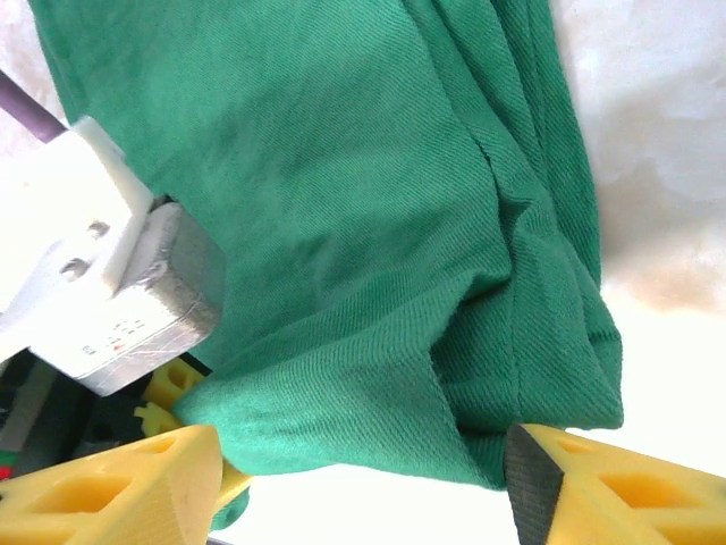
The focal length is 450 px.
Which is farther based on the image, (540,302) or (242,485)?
(242,485)

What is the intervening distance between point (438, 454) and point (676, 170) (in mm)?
124

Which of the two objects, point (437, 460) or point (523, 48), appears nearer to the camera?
point (437, 460)

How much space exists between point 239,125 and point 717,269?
8.63 inches

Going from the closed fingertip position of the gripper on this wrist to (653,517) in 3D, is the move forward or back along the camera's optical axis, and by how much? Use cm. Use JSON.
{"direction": "back", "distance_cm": 3.5}

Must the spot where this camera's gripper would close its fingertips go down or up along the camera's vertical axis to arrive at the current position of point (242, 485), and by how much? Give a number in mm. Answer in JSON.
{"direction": "down", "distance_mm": 44}

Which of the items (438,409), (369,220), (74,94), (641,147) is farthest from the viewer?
(74,94)

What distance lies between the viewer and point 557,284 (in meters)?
0.136

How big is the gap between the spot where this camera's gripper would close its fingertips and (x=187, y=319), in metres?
0.053

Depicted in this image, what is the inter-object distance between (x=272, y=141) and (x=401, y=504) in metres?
0.199

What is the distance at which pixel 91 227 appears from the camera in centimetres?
12.1

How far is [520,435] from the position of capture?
86 mm

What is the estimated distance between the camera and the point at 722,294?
14.7cm

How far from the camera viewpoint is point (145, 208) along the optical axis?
12.2 cm

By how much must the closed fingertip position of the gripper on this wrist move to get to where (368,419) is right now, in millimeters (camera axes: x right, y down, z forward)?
(1, 3, 26)

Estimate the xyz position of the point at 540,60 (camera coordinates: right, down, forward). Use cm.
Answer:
(6.5, -8.0, 16.2)

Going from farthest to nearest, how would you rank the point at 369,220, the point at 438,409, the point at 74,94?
the point at 74,94
the point at 369,220
the point at 438,409

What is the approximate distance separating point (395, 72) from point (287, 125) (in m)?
0.064

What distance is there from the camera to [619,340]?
0.475ft

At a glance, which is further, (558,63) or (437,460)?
(558,63)

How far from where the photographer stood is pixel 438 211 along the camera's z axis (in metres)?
0.172

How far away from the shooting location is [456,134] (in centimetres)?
17.0

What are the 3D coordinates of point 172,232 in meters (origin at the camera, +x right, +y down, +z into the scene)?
(-0.049, -0.012, 0.114)

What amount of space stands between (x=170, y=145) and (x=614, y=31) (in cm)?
23.6

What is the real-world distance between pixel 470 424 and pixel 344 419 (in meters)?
0.036

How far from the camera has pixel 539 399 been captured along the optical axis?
0.120m

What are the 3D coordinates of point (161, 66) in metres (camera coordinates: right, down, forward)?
(-0.120, -0.126, 0.264)
